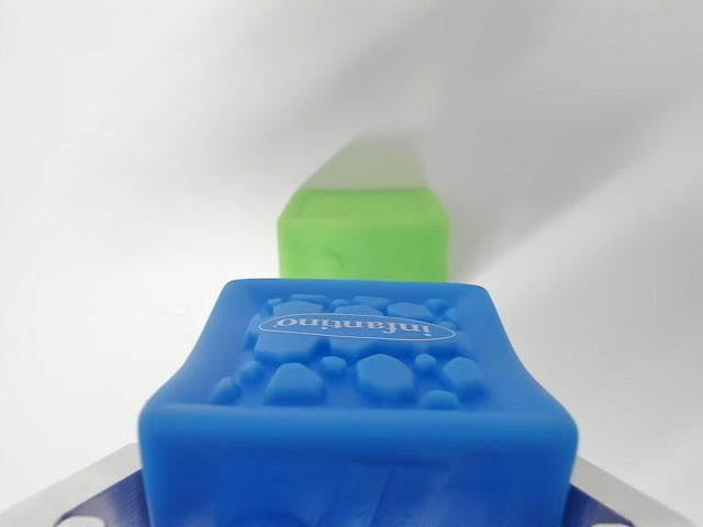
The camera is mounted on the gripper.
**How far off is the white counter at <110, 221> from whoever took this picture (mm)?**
The white counter at <110, 221> sits about 225mm away.

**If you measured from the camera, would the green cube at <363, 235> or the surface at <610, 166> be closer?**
Should be the green cube at <363, 235>.

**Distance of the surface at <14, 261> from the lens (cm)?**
The depth is 23.1cm.

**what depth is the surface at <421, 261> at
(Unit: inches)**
Roughly 7.0in.

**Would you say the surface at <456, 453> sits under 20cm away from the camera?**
yes

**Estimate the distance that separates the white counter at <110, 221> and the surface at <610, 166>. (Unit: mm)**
Roughly 199mm.

